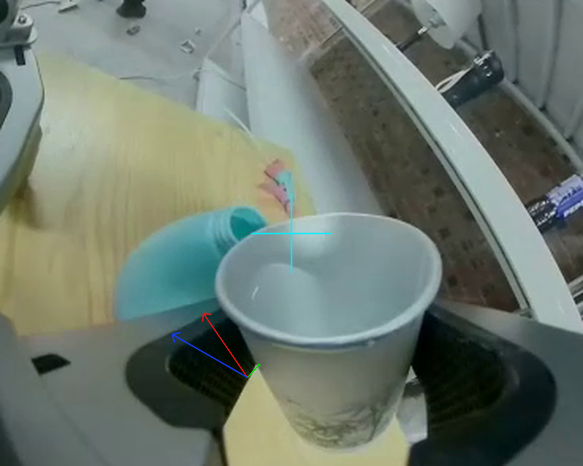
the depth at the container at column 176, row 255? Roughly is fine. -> approx. 119 mm
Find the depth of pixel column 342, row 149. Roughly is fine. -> approx. 1096 mm
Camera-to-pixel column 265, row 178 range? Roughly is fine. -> approx. 379 mm
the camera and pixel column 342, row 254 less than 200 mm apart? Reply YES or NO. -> YES
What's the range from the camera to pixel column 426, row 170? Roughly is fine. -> approx. 915 mm
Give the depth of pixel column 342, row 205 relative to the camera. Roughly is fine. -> approx. 803 mm
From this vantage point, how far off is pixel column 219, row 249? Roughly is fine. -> approx. 112 mm
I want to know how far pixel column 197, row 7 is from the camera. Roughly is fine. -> approx. 1892 mm
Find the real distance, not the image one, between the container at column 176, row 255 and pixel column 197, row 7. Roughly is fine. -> approx. 3185 mm
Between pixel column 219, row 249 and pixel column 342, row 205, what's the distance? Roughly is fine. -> approx. 728 mm
